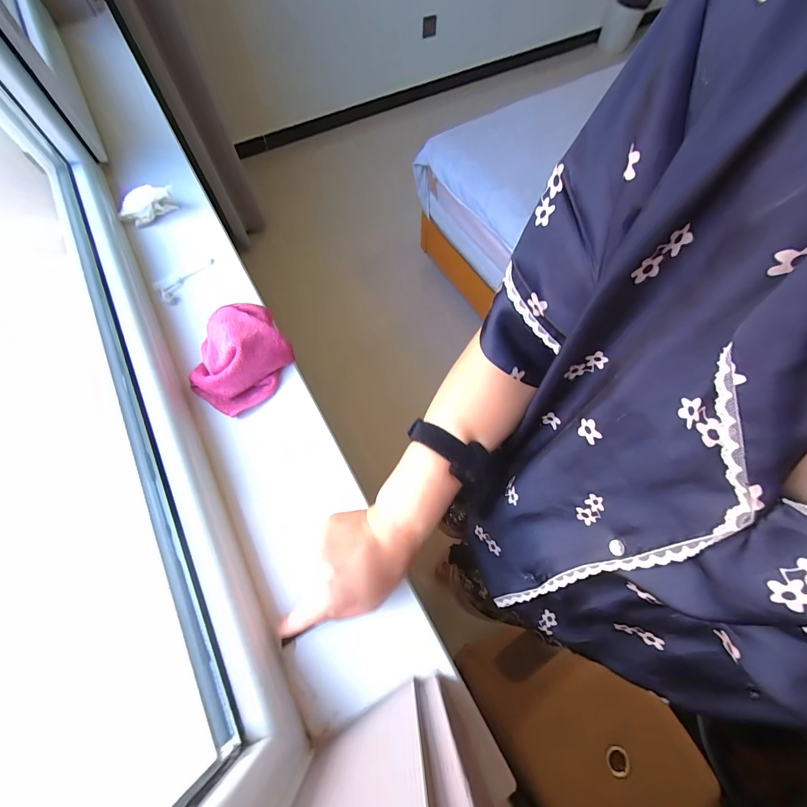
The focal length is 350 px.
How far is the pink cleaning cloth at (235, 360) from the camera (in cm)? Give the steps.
Edge pixels: (269, 312), (212, 406)
True size ≈ 12.6 cm
Apparent size = √((269 - 212)² + (406 - 312)²) = 110 px
Depth = focal length · true size / apparent size = 350 · 12.6 / 110 = 40.1 cm
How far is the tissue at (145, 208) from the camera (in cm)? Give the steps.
Edge pixels: (119, 217), (171, 192)
True size ≈ 8.4 cm
Apparent size = √((171 - 119)² + (217 - 192)²) = 58 px
Depth = focal length · true size / apparent size = 350 · 8.4 / 58 = 50.7 cm
